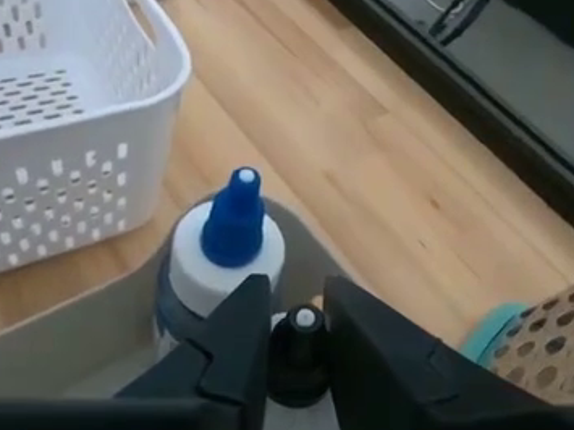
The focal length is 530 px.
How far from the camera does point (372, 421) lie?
0.074m

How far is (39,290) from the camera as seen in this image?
0.683 feet

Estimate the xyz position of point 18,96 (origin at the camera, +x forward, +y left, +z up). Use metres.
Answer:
(0.262, 0.139, 0.062)

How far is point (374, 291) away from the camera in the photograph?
0.246 metres

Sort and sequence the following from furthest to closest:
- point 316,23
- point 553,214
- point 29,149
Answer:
point 316,23 → point 553,214 → point 29,149

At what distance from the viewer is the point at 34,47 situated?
0.904 ft

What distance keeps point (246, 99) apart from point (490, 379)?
0.257 meters

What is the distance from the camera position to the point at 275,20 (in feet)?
1.171

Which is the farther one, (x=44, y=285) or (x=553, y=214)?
(x=553, y=214)

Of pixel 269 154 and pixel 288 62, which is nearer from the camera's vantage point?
pixel 269 154

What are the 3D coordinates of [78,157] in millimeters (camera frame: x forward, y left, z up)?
(166, 68, 19)

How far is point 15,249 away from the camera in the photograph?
192 millimetres

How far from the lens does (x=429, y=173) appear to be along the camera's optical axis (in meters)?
0.300

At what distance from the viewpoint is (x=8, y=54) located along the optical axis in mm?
271

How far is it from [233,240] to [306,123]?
7.87 inches

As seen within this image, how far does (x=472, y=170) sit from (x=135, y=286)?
0.218 meters

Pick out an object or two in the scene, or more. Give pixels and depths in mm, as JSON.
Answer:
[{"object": "black cap", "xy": [299, 325], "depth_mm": 98}]

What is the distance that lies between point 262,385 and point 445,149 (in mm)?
259
